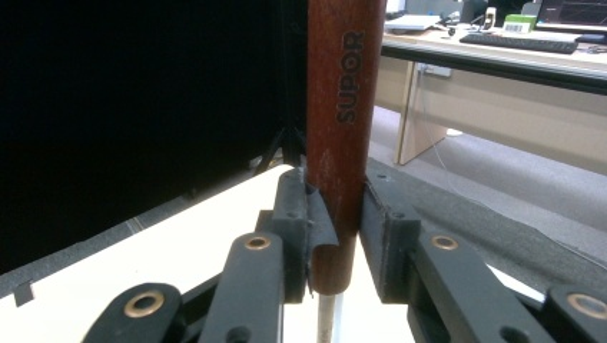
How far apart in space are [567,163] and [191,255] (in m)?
1.601

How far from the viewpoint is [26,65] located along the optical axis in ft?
2.484

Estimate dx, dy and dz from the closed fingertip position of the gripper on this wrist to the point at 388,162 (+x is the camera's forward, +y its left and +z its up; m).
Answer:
(1.916, -0.550, 0.066)

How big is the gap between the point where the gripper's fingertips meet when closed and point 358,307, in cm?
38.4

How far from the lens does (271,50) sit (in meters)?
1.277

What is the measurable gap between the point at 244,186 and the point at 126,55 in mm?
581

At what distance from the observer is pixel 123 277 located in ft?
1.632

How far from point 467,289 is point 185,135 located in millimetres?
1168

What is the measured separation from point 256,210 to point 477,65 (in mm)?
860

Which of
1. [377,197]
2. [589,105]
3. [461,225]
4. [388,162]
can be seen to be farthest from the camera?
[388,162]

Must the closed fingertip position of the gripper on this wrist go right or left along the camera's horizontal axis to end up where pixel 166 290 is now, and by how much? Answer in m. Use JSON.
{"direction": "left", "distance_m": 0.035}

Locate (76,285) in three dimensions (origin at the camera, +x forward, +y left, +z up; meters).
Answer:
(0.488, 0.358, -0.180)

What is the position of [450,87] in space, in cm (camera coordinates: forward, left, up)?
(157.5, -74.9, 42.5)

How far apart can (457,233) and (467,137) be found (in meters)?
1.052

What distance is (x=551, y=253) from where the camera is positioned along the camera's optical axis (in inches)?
54.30

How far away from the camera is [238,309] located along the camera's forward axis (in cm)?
5.2

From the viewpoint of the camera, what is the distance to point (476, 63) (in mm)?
996

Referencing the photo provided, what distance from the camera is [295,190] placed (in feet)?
0.292

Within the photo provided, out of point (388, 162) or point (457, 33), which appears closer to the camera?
point (457, 33)

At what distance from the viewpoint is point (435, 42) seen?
1510 mm

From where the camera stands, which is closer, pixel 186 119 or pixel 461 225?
pixel 186 119

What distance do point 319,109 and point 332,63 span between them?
0.012 m

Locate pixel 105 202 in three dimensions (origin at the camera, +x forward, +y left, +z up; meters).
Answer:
(0.993, 0.634, -0.100)

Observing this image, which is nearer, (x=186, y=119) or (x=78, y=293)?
(x=78, y=293)

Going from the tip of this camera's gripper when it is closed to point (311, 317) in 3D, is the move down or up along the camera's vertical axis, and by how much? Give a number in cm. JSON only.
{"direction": "down", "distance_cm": 19.5}

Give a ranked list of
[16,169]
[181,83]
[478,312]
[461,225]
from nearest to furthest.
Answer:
[478,312] < [16,169] < [181,83] < [461,225]

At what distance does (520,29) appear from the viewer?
1622mm
